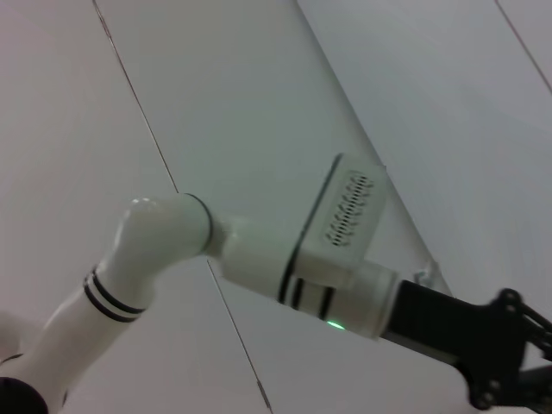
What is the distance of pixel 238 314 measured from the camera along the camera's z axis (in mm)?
944

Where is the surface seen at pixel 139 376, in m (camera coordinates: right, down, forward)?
(-0.240, 0.284, 0.887)

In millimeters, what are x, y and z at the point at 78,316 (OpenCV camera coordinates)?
(-171, 91, 443)

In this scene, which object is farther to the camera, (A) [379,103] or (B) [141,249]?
(A) [379,103]

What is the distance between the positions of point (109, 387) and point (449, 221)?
653mm

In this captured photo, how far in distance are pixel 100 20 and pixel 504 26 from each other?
73.3cm

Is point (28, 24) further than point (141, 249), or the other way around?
point (28, 24)

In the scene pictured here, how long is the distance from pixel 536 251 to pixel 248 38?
2.200 ft

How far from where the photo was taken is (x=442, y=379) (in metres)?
0.984

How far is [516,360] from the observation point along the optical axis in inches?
16.77

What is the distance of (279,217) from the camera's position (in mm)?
1001

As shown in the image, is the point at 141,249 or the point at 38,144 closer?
the point at 141,249

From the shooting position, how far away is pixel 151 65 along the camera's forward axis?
1.023 m

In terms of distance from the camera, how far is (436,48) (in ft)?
2.707

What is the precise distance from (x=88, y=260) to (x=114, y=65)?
37.5cm

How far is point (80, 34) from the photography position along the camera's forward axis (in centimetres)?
101.1

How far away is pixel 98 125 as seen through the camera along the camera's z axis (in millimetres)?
978

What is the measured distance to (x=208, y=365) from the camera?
0.913 m

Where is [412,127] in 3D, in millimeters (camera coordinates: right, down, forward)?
(234, -146, 938)

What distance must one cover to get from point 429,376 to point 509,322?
59.7cm

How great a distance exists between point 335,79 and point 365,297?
0.734 metres
